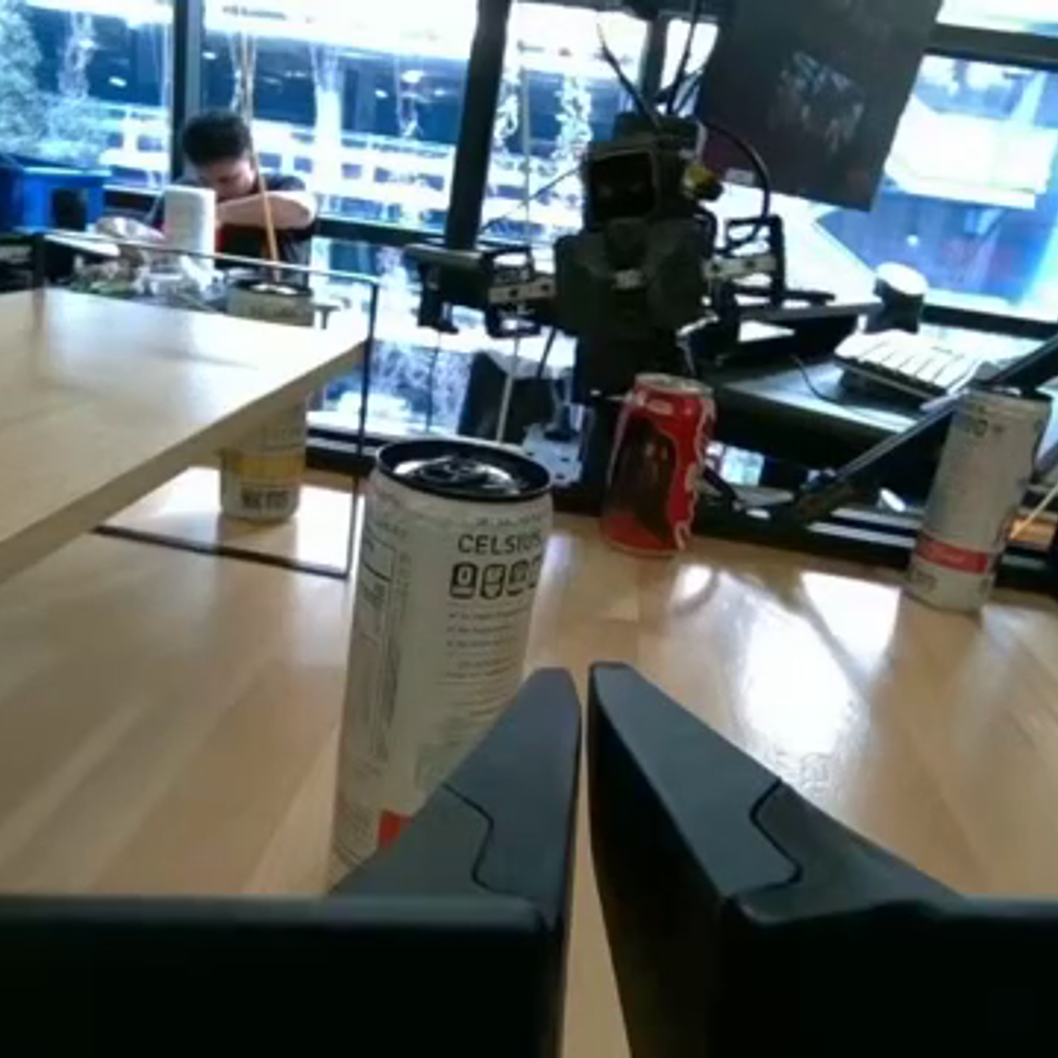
How long does the white can at (1003,415) measure from end to end? Tell me briefly.
Best guess, 15.4 cm.
For this image, determine the depth of the white can at (1003,415). Tell me briefly.
61.9 cm, roughly.
